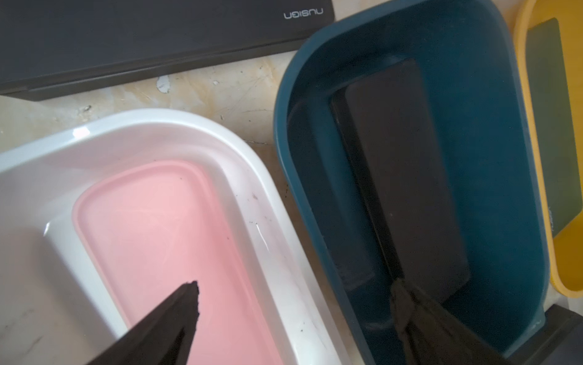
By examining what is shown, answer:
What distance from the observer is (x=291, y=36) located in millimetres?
135

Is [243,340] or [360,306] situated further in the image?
[360,306]

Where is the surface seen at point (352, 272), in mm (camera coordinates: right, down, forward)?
(55, 74, 185)

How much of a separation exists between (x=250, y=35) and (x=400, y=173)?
138mm

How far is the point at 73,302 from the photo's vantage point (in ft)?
0.430

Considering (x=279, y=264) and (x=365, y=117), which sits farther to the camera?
(x=279, y=264)

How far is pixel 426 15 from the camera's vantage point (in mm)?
124

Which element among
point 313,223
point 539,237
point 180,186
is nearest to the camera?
point 313,223

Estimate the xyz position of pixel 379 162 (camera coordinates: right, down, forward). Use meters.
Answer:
(0.066, -0.014, 0.154)

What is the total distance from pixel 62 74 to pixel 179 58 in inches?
2.17

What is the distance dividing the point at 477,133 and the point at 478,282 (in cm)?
13.1

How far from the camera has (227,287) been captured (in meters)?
0.142

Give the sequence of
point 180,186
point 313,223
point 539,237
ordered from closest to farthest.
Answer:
point 313,223 → point 180,186 → point 539,237

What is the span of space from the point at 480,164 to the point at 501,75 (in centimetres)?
6.3

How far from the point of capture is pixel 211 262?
0.138 metres

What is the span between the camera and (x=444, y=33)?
0.138m

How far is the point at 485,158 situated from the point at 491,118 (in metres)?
0.030

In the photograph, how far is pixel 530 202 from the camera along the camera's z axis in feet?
0.501

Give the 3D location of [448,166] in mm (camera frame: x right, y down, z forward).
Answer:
(143, -13, 188)

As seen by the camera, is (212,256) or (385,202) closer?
(212,256)

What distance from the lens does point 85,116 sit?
12.9 cm

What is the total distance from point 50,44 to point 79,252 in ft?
0.355

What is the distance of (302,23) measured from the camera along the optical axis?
134 mm
